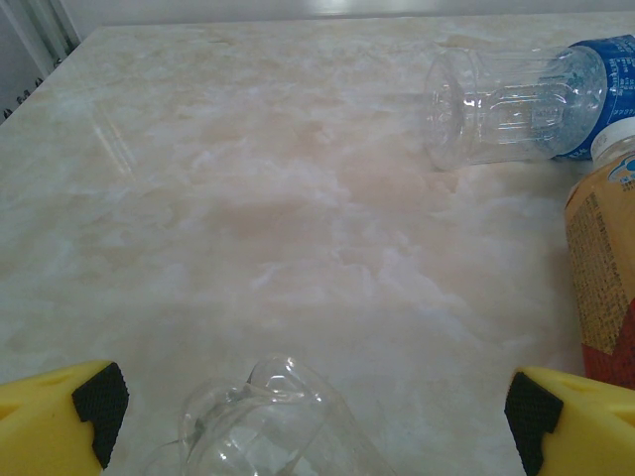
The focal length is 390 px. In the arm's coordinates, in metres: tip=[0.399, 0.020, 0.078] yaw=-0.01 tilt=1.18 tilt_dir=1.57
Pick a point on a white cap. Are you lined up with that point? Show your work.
White cap: pixel (620, 129)
Where the gripper would land, going straight down: (318, 451)
Offset right in the picture ~ 0.145 m
Offset up in the picture ~ 0.126 m
Picture right, in the arm's axes = (cos(yaw), sin(yaw)) = (cos(-0.01), sin(-0.01)) = (1.000, -0.010)
Picture up, in the arm's axes = (-sin(yaw), cos(yaw)) = (0.010, 1.000)
Move = offset right * picture right + offset up * picture up = 0.145 * (1.000, -0.010) + 0.126 * (0.010, 1.000) = (0.146, 0.125) m
Target = tip + move = (0.399, 0.020) + (0.146, 0.125) = (0.545, 0.145) m
Length of the move = sqrt(0.146**2 + 0.125**2) = 0.192 m
Lined up (within 0.02 m)? 0.192 >= 0.02, so no
